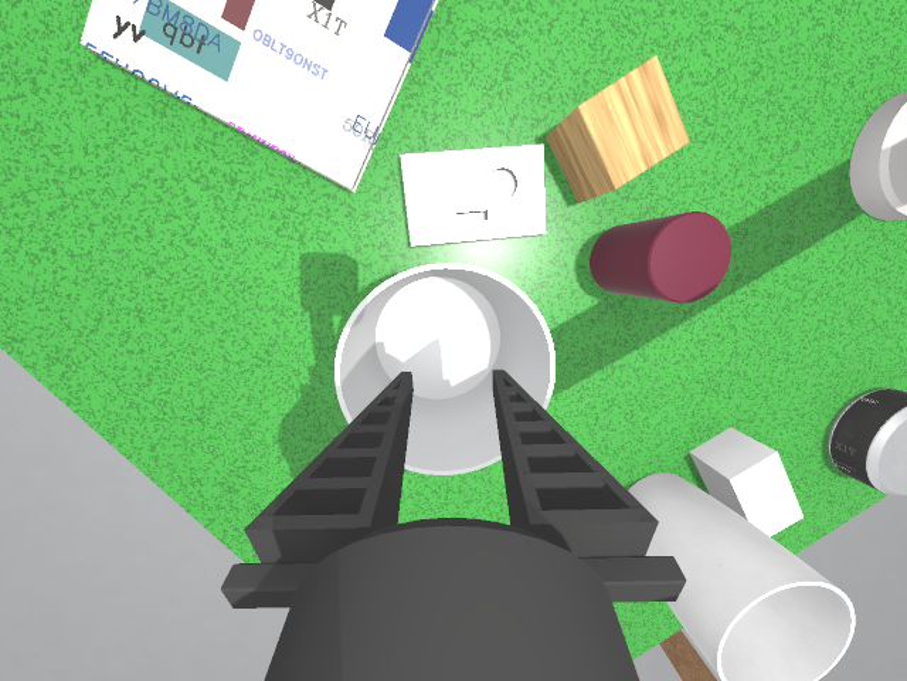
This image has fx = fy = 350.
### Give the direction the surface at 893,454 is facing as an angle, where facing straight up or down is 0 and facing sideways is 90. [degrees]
0°

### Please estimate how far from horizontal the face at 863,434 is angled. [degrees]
90°

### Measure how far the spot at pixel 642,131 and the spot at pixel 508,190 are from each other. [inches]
3.2 inches

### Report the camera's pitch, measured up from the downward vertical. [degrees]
14°

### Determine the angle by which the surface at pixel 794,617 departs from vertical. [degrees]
1°

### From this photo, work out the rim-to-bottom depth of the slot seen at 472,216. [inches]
0.4 inches

